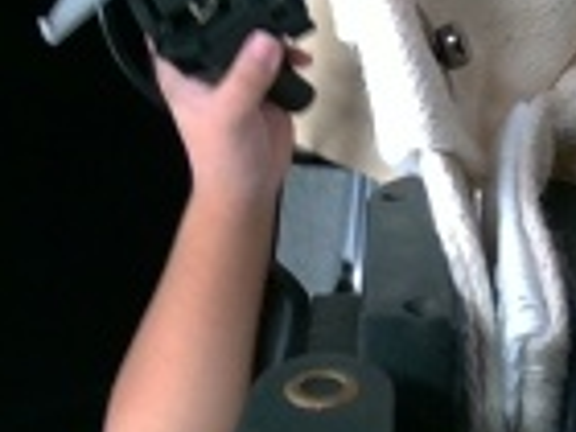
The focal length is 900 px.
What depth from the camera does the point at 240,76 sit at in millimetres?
497

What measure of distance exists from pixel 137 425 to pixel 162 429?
0.058ft

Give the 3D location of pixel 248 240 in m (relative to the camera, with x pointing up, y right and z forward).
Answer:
(-0.015, -0.022, 0.561)

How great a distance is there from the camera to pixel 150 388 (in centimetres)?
58.3

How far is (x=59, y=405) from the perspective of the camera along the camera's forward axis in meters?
1.387

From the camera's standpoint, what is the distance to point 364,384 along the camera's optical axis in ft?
0.249

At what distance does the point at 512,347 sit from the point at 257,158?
456 mm

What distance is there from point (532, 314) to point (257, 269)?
1.616 ft

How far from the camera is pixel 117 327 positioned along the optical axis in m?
1.367

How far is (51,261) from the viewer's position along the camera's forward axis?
1.293m

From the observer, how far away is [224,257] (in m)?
0.561

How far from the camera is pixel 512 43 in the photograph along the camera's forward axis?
0.119 meters

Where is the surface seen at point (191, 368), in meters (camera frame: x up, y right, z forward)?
(-0.095, -0.058, 0.575)

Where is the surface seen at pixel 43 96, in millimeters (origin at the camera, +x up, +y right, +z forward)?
(156, -312, 1209)

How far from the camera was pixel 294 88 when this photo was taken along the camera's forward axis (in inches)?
20.93
